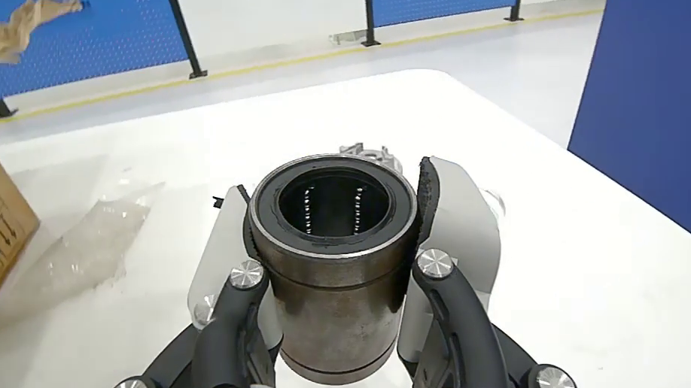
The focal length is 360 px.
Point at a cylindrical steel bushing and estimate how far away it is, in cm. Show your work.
Pixel: (332, 223)
Edges: (319, 156), (372, 372)
Size in the image = √((372 − 319)² + (372 − 156)²) = 222 px
True size ≈ 7.3 cm
Depth = focal length × true size ÷ size in the image = 360 × 7.3 ÷ 222 = 11.8 cm
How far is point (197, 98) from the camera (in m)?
2.35
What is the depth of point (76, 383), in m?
0.19
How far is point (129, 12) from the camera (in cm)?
239.4
